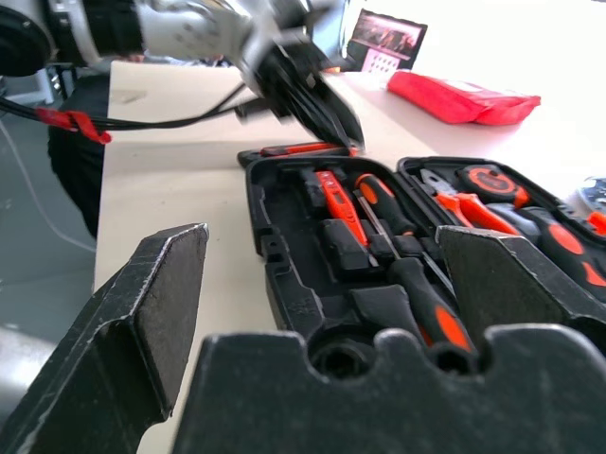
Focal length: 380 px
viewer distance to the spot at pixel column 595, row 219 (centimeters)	31
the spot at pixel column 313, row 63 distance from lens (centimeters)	31
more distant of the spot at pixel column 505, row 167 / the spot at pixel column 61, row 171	spot at pixel column 61, row 171
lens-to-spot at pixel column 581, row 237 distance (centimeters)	29
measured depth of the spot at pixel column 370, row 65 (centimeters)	113
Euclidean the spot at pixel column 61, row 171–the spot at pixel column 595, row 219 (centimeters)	110
